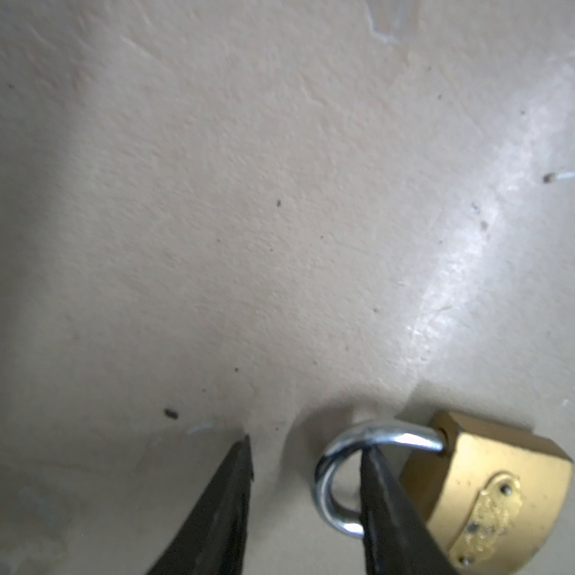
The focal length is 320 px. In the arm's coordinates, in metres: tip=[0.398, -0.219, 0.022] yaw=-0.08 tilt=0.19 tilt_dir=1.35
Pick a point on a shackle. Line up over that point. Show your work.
Shackle: pixel (325, 473)
Going straight down, the gripper lands at: (303, 446)
Offset right in the image ≈ 0.006 m
Offset up in the image ≈ -0.001 m
Image right, in the arm's axes = (cos(yaw), sin(yaw)) = (cos(-0.08), sin(-0.08)) = (0.997, -0.080)
Image up, in the arm's axes = (-sin(yaw), cos(yaw)) = (0.080, 0.997)
Move = offset right × image right + offset up × image up = 0.006 × (0.997, -0.080) + (-0.001) × (0.080, 0.997) = (0.006, -0.001) m
Goal = tip + move = (0.398, -0.219) + (0.006, -0.001) = (0.404, -0.220) m
Length of the move = √(0.006² + (-0.001)²) = 0.006 m
Lined up already (within 0.02 m)? 0.006 < 0.02, so yes
